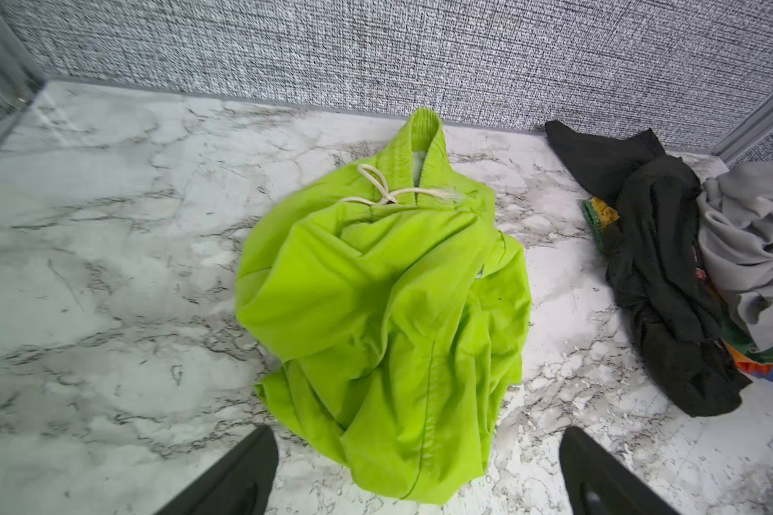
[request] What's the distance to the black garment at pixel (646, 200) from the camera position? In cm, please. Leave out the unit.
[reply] 37.0
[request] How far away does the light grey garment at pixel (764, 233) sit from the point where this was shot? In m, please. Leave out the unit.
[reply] 0.329
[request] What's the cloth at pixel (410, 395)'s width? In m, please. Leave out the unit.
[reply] 0.227
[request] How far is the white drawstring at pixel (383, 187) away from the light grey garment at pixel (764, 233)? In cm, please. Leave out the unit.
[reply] 42.5
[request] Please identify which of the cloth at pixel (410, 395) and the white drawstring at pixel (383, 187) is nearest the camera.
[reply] cloth
